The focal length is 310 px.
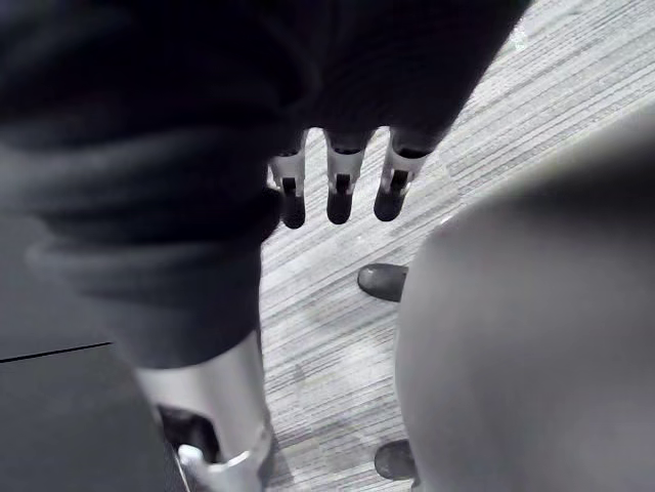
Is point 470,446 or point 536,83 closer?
point 470,446

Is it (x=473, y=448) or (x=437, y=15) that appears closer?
(x=437, y=15)

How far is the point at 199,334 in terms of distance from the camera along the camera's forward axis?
7.2 centimetres

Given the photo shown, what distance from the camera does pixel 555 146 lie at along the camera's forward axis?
0.53m

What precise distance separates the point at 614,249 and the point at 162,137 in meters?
0.14

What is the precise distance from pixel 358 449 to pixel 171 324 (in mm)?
687

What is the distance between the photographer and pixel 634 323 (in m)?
0.09

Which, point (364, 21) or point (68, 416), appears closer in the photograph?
point (364, 21)

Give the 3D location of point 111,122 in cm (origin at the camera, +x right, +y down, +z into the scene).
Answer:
(-3.2, -2.1, 4.7)

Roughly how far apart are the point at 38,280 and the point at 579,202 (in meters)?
0.61

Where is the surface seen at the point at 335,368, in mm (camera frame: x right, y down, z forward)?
(33, 235, 659)

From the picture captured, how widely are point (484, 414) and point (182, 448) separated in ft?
0.37

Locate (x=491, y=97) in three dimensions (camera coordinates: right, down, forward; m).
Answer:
(0.324, -0.303, 0.574)

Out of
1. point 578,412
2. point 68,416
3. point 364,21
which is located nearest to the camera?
point 364,21

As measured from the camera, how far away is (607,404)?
3.53 inches

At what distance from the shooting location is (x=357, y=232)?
0.66m

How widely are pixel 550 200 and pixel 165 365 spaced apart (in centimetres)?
15.9

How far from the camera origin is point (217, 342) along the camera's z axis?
76mm

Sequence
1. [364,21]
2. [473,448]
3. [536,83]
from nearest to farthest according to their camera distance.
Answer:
[364,21], [473,448], [536,83]

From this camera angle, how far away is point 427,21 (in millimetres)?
72

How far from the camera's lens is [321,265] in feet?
2.25

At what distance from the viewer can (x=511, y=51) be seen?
568mm

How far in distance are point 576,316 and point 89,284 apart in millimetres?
141
